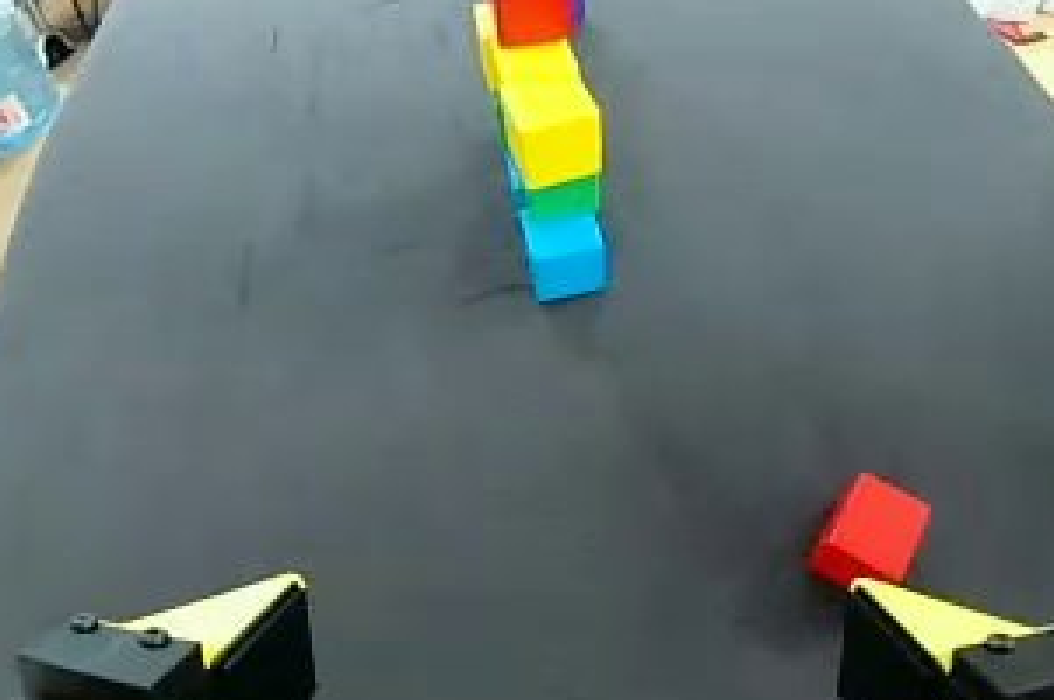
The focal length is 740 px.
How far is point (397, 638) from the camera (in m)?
0.242
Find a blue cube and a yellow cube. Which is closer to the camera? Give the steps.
Blue cube: pixel (565, 250), depth ≈ 30.1 cm
Yellow cube: pixel (551, 113), depth ≈ 25.9 cm
Compare the depths: 25.9 < 30.1
Closer to the camera: yellow cube
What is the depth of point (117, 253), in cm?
35.4
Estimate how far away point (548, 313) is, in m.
0.319
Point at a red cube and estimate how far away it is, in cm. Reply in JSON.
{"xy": [877, 530], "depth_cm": 22.9}
